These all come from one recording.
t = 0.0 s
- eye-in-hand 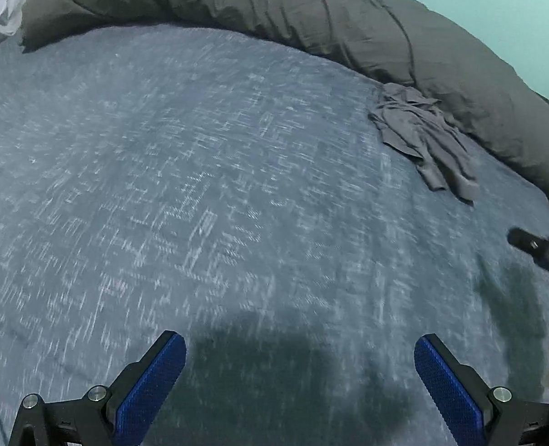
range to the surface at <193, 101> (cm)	26.9
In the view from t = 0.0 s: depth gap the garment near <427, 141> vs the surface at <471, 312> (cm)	13.4
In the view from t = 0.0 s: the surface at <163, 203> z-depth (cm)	19.6
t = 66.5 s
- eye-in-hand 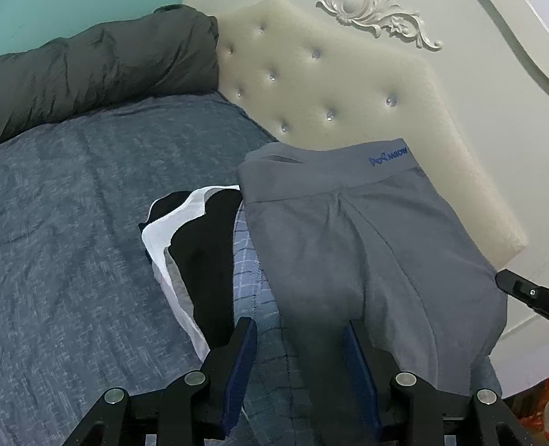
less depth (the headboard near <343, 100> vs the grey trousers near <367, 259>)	grey trousers
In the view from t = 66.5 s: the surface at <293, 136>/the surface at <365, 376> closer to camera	surface at <365, 376>
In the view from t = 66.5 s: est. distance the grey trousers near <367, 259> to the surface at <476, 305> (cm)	9.8
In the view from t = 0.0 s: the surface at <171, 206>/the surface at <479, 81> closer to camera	surface at <171, 206>
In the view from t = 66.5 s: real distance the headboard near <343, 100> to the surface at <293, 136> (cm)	16.2
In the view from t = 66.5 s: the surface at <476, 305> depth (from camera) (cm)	15.3
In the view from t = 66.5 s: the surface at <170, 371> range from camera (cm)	29.6
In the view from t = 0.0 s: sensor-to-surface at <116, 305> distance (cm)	14.8
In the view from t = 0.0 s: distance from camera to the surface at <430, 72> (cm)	37.0
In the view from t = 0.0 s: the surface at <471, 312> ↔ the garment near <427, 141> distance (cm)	24.5
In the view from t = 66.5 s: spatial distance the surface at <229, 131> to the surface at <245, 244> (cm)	55.5
